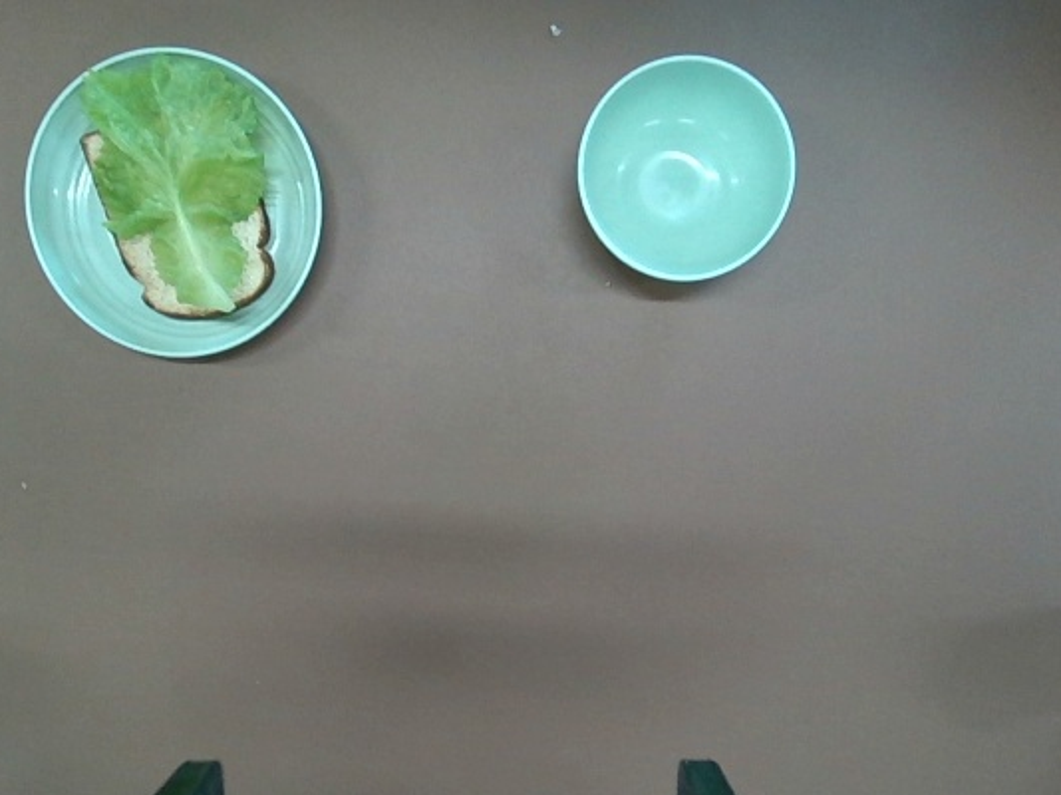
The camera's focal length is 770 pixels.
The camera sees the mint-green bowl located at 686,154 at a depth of 507 mm.
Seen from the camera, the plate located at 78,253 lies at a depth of 529 mm.
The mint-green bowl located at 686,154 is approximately 135 mm in width.
